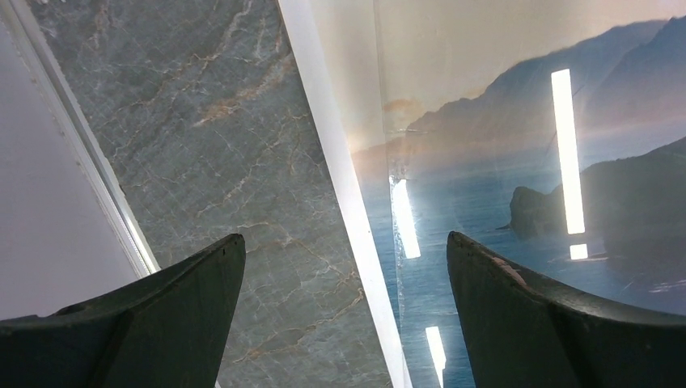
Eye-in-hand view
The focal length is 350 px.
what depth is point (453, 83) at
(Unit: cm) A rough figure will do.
20
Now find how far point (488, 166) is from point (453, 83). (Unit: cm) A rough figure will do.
5
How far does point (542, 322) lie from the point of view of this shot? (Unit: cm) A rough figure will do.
8
